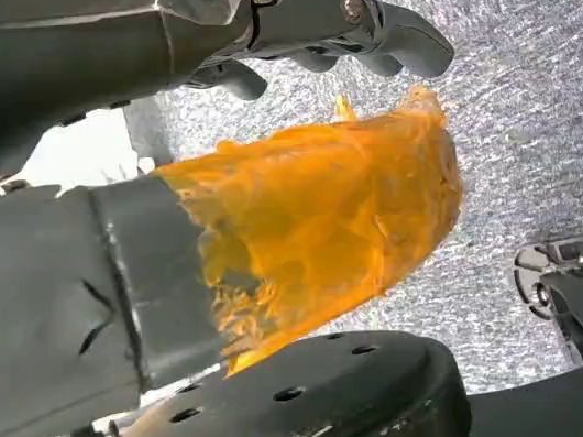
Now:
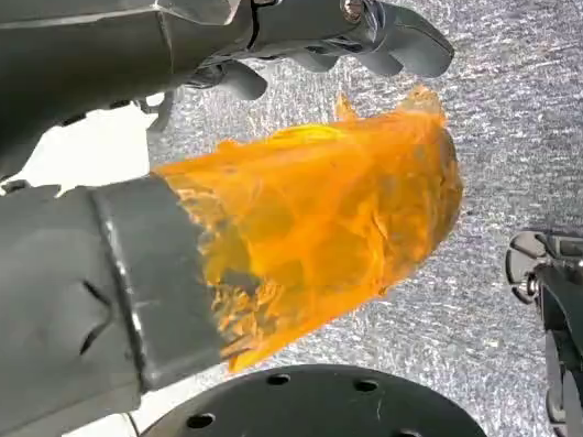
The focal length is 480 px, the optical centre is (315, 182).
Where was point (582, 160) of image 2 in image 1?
[556, 166]
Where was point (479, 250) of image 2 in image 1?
[488, 279]
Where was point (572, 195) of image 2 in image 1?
[557, 201]
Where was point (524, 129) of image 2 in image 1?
[496, 152]
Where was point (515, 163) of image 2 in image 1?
[497, 185]
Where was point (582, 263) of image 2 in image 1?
[582, 259]
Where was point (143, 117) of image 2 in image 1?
hidden
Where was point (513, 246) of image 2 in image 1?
[518, 264]
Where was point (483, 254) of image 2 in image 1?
[493, 282]
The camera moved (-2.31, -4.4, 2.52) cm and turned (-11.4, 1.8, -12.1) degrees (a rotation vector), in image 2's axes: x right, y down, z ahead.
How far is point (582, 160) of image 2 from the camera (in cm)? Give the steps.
Match in image 1: (556, 166)
Lens distortion: small
With the camera's turn undone = (556, 166) rotated by (11.4, -1.8, 12.1) degrees = (549, 120)
Shift in y = 120 - 160 = -40 px
Pixels from centre = 120 - 182 = -62 px
Depth = (focal length * move down - pixels from centre * move ahead) / shift = (480 * (-4.4) - (-62) * 2.52) / (-40) = (-2112 - (-156.24)) / (-40) = -1955.76 / (-40) = 48.9 cm
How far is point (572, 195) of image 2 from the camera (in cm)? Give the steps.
Match in image 1: (557, 201)
Lens distortion: small
With the camera's turn undone = (557, 201) rotated by (11.4, -1.8, 12.1) degrees = (540, 154)
Shift in y = 154 - 195 = -41 px
Pixels from centre = 154 - 182 = -28 px
Depth = (focal length * move down - pixels from centre * move ahead) / shift = (480 * (-4.4) - (-28) * 2.52) / (-41) = (-2112 - (-70.56)) / (-41) = -2041.44 / (-41) = 49.8 cm
